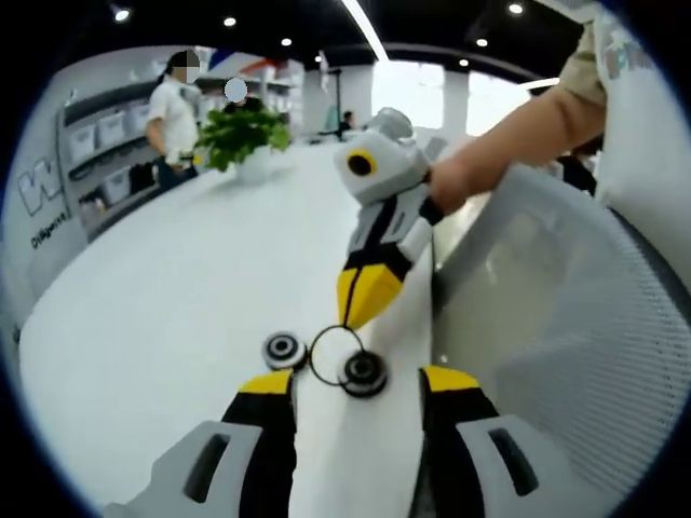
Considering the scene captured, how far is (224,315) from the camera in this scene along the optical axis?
0.806ft

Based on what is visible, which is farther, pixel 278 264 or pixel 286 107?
pixel 286 107

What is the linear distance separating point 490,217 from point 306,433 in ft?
0.95

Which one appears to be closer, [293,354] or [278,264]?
[293,354]

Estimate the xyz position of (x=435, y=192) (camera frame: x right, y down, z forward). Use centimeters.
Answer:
(8.2, -7.3, 21.1)

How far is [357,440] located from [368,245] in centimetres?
16.5

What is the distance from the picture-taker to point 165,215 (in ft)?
1.81

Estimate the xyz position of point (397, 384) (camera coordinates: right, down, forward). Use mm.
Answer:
(40, 107, 184)

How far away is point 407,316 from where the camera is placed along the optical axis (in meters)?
0.25

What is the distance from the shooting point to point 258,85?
7.560ft

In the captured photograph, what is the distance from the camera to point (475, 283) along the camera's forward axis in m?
0.24

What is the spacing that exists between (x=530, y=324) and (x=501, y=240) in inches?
3.97

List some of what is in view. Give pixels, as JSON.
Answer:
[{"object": "rubber ring", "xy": [310, 359]}]

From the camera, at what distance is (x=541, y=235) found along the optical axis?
16.0 cm

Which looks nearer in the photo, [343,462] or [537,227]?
[343,462]

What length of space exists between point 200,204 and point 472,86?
533.0cm

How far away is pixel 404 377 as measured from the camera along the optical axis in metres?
0.19

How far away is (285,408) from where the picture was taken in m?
0.07
